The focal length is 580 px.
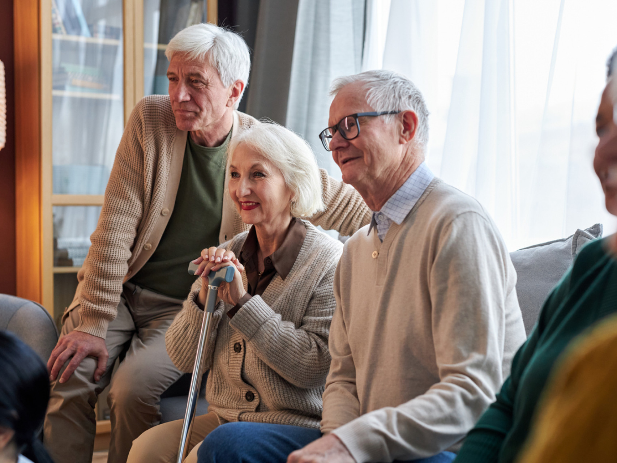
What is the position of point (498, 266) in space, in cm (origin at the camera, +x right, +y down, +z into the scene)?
(35, 6, 107)

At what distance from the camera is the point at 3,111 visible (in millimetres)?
2717

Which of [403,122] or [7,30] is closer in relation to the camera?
[403,122]

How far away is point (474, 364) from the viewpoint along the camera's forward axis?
978 millimetres

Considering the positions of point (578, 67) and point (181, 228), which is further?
point (181, 228)

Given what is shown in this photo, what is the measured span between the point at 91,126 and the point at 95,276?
1.15 metres

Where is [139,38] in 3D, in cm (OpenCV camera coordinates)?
(-82, -94, 285)

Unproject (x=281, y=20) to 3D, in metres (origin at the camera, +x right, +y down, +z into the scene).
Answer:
(-0.13, -0.97, 2.70)

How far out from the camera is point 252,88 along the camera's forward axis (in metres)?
2.75

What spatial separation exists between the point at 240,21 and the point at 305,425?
2.19m

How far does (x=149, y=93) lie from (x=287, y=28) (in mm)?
762

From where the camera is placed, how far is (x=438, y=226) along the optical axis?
1093 millimetres

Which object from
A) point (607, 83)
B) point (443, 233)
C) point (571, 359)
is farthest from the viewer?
point (443, 233)

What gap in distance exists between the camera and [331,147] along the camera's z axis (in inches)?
51.9

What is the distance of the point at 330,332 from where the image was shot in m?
1.36

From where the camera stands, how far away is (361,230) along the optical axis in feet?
4.53

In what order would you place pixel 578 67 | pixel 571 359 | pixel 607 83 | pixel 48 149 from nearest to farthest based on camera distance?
pixel 571 359, pixel 607 83, pixel 578 67, pixel 48 149

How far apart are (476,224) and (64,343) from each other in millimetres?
1449

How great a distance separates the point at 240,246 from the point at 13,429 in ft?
2.77

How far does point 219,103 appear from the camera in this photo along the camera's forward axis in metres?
2.01

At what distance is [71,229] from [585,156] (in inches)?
89.6

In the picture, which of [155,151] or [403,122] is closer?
[403,122]

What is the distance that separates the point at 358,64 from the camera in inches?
96.8
